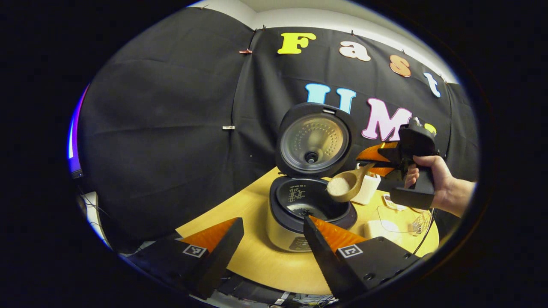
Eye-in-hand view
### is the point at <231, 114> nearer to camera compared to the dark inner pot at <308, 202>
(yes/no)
no

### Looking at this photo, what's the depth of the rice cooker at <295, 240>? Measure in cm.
23.1cm

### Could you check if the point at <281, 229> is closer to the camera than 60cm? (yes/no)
yes

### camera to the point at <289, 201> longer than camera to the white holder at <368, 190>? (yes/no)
no

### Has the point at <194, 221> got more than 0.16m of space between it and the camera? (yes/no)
yes

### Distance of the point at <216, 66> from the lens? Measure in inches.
25.3in

